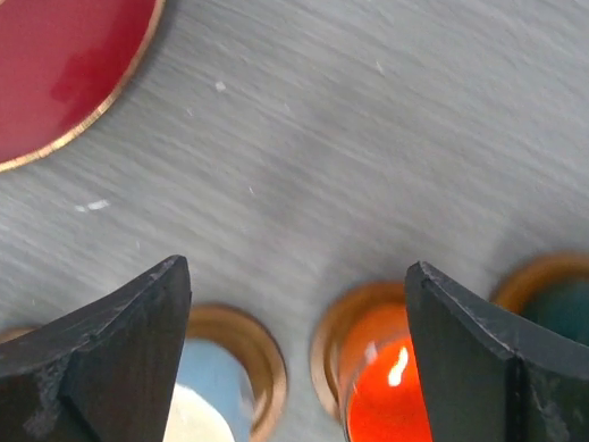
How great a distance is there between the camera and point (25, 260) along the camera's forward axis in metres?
0.35

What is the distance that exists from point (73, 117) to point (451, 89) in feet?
0.87

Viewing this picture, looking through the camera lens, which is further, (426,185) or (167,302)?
(426,185)

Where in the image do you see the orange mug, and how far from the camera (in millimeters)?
[387, 408], 249 millimeters

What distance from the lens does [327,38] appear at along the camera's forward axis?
13.37 inches

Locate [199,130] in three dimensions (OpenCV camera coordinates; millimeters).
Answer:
(-67, -64, 345)

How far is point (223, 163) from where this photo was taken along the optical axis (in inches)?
13.59

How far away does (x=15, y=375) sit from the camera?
2.45 inches

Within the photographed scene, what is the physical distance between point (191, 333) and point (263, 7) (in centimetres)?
23.2

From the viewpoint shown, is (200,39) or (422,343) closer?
(422,343)

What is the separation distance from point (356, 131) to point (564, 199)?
0.15 meters

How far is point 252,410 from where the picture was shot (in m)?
0.30

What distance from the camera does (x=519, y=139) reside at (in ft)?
1.11

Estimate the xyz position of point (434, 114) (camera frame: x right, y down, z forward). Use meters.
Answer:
(0.098, -0.075, 0.339)

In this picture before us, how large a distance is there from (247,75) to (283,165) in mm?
68

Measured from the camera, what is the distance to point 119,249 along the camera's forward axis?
13.77 inches

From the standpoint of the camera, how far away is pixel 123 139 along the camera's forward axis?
0.35 meters
